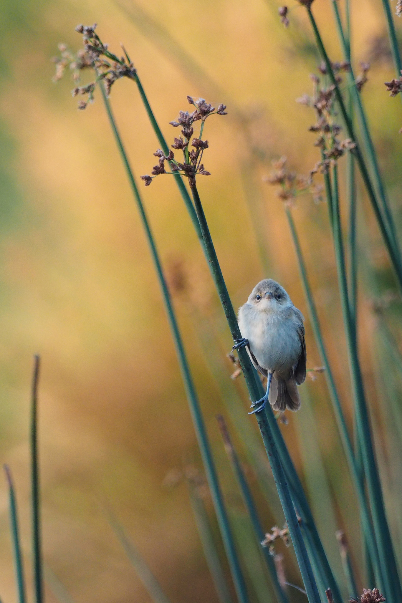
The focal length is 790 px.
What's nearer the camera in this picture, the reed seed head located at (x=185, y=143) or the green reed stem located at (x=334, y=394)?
The reed seed head
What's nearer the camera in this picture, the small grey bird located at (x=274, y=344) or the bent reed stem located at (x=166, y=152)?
The bent reed stem
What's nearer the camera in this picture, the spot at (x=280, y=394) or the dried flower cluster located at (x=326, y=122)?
The dried flower cluster located at (x=326, y=122)
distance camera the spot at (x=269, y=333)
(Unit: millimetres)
Around 655 mm
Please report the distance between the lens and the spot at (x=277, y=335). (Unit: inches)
Around 25.8 in
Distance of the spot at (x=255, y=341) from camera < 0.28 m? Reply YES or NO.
NO
